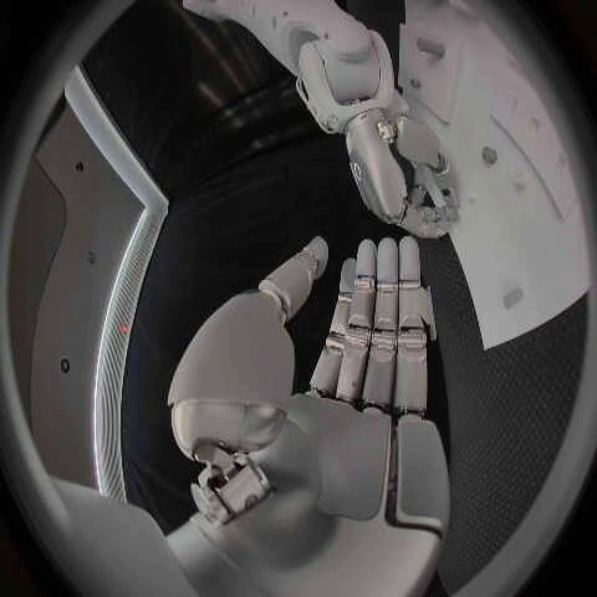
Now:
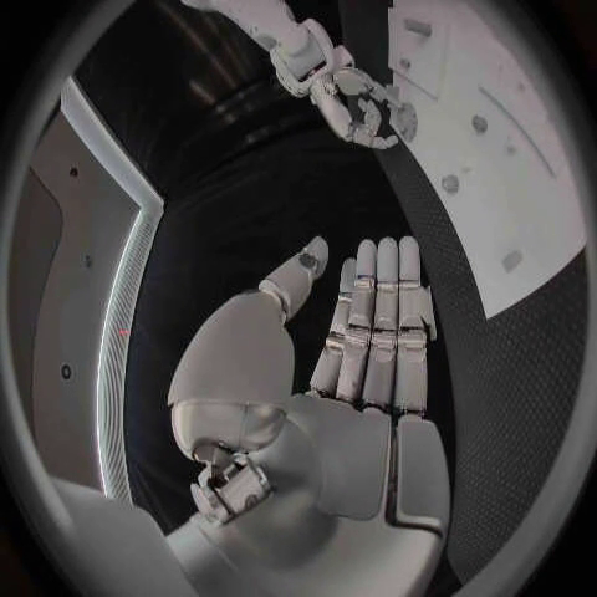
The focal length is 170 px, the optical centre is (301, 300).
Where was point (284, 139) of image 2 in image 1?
[290, 147]
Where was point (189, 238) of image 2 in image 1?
[193, 240]
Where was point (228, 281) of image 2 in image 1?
[230, 287]
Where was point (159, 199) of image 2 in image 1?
[164, 199]
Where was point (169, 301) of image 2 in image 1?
[171, 302]
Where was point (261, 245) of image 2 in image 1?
[264, 253]
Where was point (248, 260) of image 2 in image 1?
[250, 267]
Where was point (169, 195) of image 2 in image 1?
[174, 196]
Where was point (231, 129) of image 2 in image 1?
[239, 134]
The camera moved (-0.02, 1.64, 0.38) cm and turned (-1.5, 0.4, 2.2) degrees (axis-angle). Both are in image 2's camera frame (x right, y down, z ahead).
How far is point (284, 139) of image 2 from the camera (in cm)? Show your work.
Match in image 1: (290, 147)
Lens distortion: too large to triangulate
Depth ≈ 111.8 cm
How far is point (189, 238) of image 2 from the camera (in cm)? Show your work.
Match in image 1: (193, 240)
Lens distortion: too large to triangulate
Depth ≈ 115.1 cm
